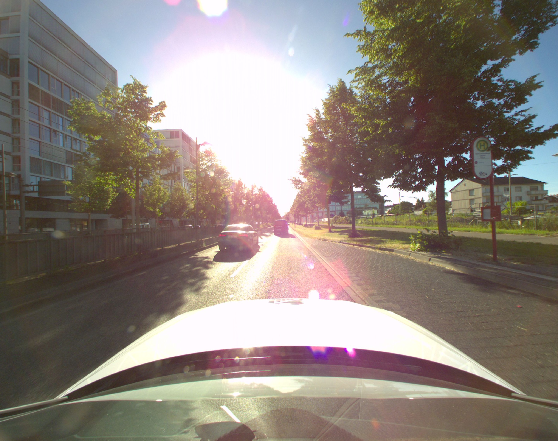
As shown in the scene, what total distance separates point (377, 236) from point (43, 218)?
2093 inches

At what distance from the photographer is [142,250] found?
7.68 m

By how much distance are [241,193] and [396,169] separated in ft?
67.9

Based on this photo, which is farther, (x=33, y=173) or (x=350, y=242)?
(x=33, y=173)

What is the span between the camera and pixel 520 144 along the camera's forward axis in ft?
19.5

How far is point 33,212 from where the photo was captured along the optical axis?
3492 centimetres

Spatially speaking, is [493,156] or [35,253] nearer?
[35,253]

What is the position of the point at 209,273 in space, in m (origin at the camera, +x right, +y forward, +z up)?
(-2.24, 6.38, -1.63)

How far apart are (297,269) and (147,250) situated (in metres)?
5.79

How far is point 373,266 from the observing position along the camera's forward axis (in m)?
6.61

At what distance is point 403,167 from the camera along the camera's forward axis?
9061 millimetres

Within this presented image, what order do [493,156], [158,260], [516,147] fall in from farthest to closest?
1. [158,260]
2. [493,156]
3. [516,147]

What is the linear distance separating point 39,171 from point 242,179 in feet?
115

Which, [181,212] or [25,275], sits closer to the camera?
[25,275]

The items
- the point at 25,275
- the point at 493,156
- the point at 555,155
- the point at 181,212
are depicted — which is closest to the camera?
the point at 25,275

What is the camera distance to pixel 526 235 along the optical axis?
13.1 meters

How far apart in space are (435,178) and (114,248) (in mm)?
11330

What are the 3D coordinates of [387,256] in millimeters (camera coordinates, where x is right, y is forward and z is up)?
(3959, 7882, -1392)

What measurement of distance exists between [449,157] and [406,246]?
12.9ft

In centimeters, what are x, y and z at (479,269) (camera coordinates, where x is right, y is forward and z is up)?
(468, 496, -119)

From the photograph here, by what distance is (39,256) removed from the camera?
4.47 m

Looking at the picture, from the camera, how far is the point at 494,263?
18.5ft

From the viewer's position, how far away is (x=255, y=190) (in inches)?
1870
